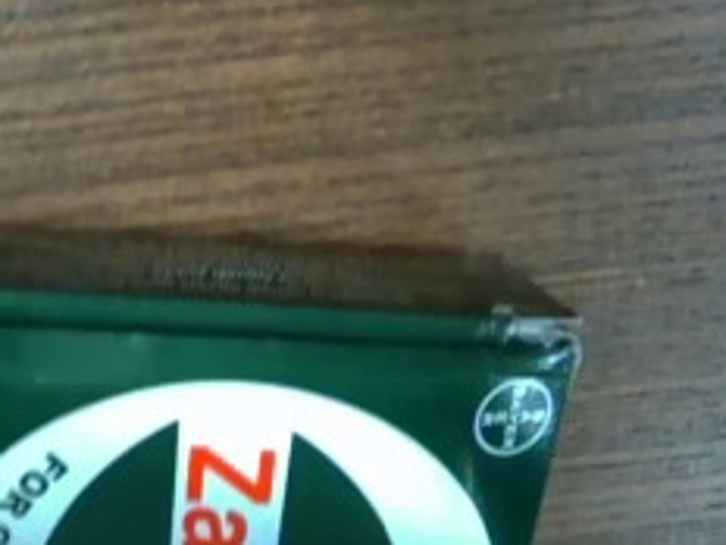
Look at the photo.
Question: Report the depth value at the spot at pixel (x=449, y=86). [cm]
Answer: Approximately 11.0cm

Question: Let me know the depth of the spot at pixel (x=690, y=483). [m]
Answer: Approximately 0.133m

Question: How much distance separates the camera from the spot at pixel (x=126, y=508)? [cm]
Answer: Approximately 8.8cm

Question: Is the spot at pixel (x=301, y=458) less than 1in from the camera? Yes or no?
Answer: No

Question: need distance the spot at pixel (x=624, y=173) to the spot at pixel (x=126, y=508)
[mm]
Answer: Approximately 65mm

